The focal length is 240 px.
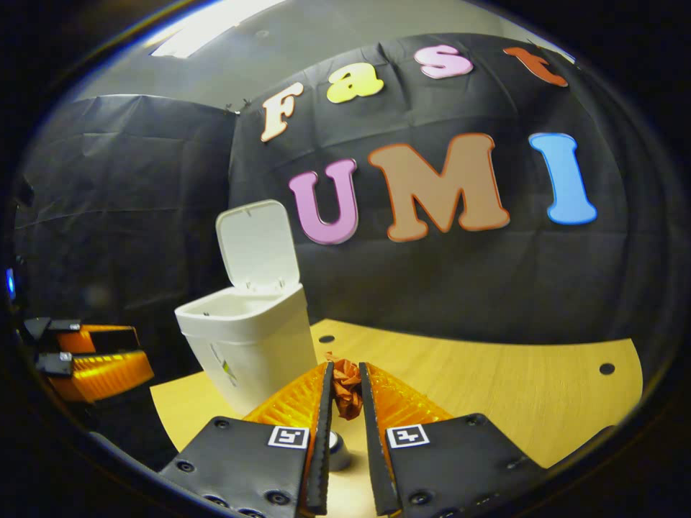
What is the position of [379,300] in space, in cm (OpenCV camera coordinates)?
(11.0, 14.6, 73.6)

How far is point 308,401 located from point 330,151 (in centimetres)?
80.2

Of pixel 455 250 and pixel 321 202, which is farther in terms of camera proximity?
pixel 321 202

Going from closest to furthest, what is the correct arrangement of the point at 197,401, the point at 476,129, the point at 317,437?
the point at 317,437 < the point at 197,401 < the point at 476,129

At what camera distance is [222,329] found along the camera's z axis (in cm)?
25.4

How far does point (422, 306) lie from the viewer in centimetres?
65.3

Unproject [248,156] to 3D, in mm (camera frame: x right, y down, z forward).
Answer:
(-453, -569, 973)

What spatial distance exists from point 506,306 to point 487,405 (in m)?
0.316

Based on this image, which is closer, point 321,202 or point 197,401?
point 197,401

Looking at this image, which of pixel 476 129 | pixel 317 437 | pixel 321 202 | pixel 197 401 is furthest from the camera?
pixel 321 202

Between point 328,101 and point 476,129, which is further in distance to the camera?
point 328,101

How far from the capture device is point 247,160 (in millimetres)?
983

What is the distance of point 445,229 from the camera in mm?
573

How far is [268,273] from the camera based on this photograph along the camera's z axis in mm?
450

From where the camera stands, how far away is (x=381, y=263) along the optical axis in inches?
27.84

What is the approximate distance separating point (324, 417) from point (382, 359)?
1.712 feet

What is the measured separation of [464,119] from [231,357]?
776mm

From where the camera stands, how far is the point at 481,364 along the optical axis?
42.8cm

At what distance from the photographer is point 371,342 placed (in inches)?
25.41

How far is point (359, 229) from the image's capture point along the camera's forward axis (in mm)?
724

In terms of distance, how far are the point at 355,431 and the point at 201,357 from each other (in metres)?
0.296

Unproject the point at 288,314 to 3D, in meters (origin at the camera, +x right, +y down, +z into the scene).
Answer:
(-0.082, 0.088, 0.325)

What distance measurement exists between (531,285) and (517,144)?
1.333 feet
